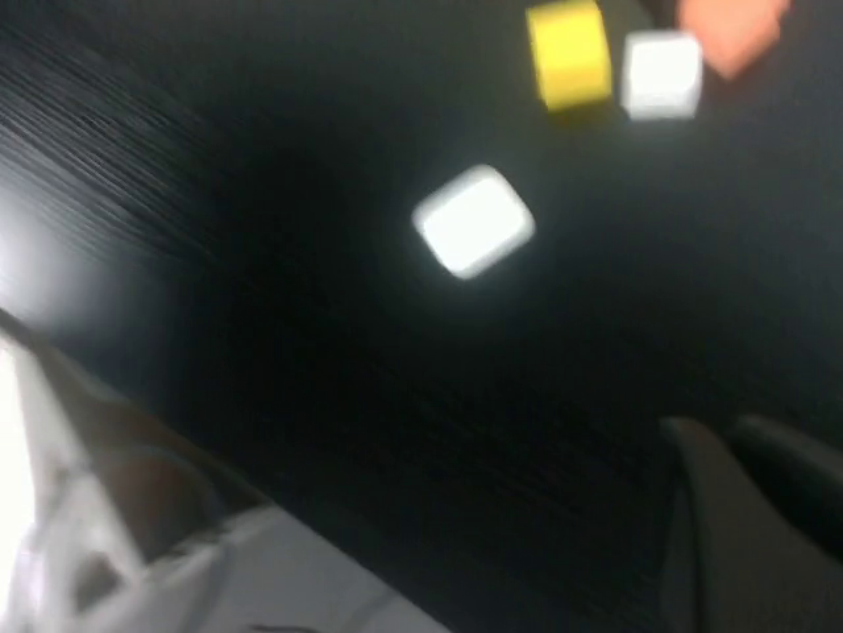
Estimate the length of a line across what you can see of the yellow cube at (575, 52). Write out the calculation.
Physical span ≈ 3.7 cm
Endpoints: (533, 59), (607, 47)
Span in pixels = √((607 - 533)² + (59 - 47)²) = 75 px
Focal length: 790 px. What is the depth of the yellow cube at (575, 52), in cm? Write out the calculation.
Distance = focal length × physical span / span in pixels = 790 × 3.7 / 75 = 39.0 cm
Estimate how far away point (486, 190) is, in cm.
42.6
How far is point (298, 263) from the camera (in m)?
0.437
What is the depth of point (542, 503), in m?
0.387
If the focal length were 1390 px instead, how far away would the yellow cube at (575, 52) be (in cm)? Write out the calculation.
Distance = focal length × physical span / span in pixels = 1390 × 3.7 / 75 = 68.6 cm
